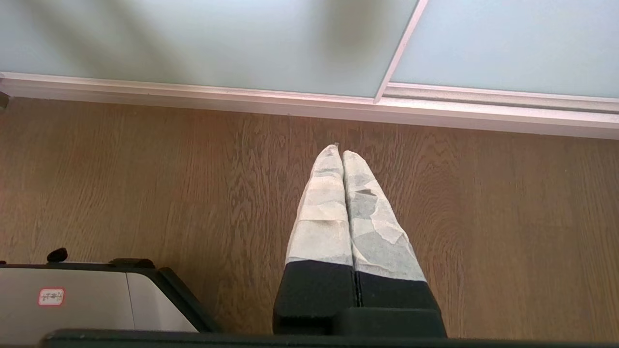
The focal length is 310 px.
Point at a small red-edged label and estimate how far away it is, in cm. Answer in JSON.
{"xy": [50, 294], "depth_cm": 41.3}
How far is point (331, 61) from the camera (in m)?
0.556
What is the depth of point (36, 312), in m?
0.411
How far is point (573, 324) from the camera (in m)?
0.695
